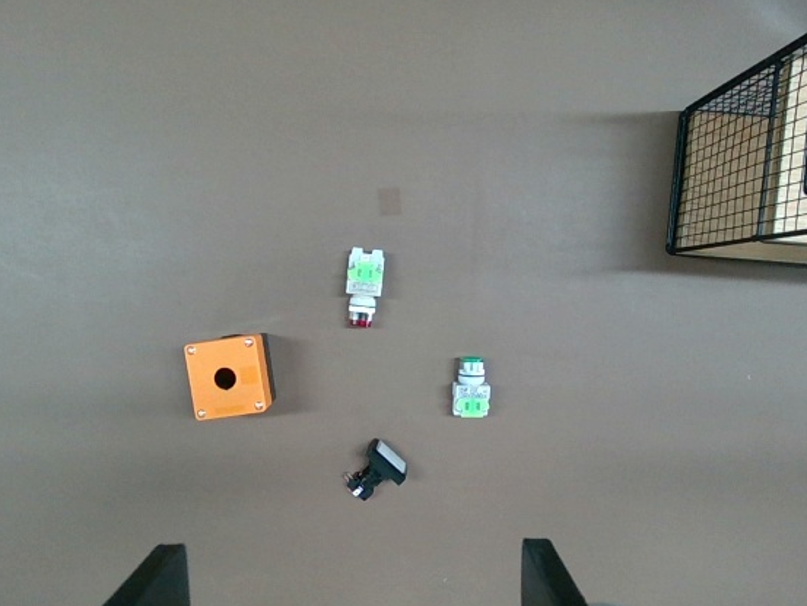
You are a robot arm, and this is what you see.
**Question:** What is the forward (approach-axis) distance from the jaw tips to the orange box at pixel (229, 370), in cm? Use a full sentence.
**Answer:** The along-axis distance from the fingertips to the orange box at pixel (229, 370) works out to 39.8 centimetres.

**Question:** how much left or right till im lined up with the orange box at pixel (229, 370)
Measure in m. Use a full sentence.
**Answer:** The sideways correction needed to align the end effector with the orange box at pixel (229, 370) is 0.154 metres left.

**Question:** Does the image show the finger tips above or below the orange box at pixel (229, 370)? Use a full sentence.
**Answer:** In the image, the finger tips are below the orange box at pixel (229, 370).

